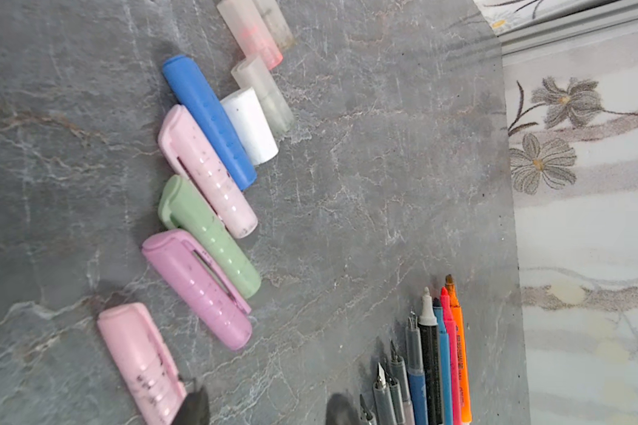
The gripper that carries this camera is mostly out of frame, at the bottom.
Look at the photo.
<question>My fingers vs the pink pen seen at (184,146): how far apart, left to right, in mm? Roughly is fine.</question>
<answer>left 30</answer>
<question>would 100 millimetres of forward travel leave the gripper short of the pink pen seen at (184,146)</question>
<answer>No</answer>
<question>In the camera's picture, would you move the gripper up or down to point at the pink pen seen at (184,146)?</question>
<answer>up</answer>
